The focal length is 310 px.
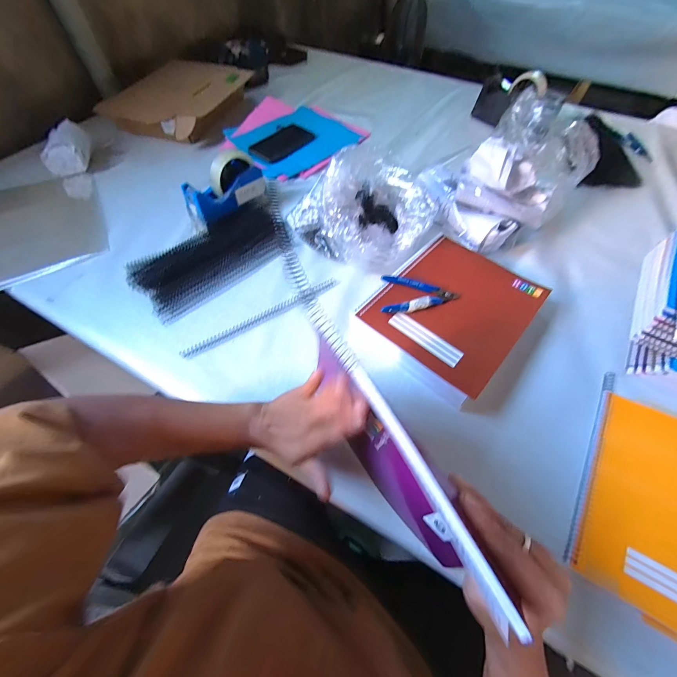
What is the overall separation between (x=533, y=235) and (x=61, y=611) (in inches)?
29.89

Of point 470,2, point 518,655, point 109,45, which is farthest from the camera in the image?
point 470,2

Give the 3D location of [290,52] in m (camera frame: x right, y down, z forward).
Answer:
(-0.172, -1.034, 1.116)

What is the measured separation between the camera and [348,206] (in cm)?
54.3

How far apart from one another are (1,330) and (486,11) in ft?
8.58

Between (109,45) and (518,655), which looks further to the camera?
(109,45)

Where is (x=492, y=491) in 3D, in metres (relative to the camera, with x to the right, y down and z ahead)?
(0.190, 0.188, 0.380)

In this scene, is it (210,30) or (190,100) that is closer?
(190,100)

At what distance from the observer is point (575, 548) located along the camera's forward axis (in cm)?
33.9

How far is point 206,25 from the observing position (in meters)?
1.09

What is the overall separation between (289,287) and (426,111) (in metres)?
0.75

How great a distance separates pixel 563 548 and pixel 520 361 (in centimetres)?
23.2

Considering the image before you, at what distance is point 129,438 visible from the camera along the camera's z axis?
28.2 cm

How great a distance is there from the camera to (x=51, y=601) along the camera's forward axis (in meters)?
0.15

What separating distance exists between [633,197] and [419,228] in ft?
1.90

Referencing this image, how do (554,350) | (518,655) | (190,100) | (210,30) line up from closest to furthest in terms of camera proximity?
(518,655), (554,350), (190,100), (210,30)

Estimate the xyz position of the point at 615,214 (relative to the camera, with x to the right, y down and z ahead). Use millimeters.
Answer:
(592, -265, 659)

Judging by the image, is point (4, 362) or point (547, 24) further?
point (547, 24)

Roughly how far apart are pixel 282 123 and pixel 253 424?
32.43 inches

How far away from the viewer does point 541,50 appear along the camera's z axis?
170.5 cm

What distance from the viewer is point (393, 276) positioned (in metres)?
0.50

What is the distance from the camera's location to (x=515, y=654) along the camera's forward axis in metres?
0.24

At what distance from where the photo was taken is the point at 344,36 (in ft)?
5.70
